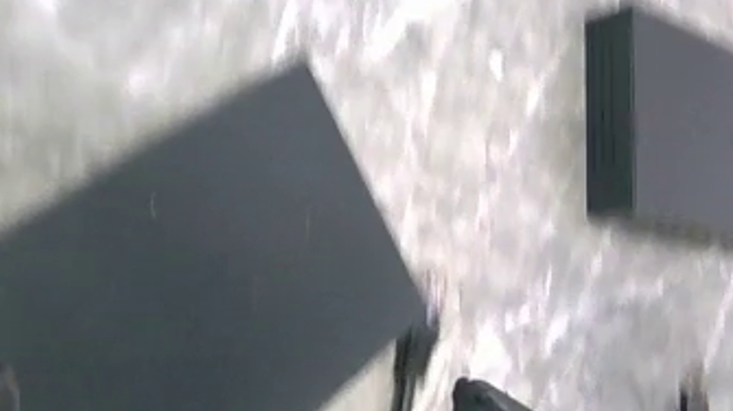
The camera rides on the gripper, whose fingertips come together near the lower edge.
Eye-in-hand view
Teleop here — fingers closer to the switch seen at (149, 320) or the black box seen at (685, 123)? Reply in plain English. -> It's the switch that's closer.
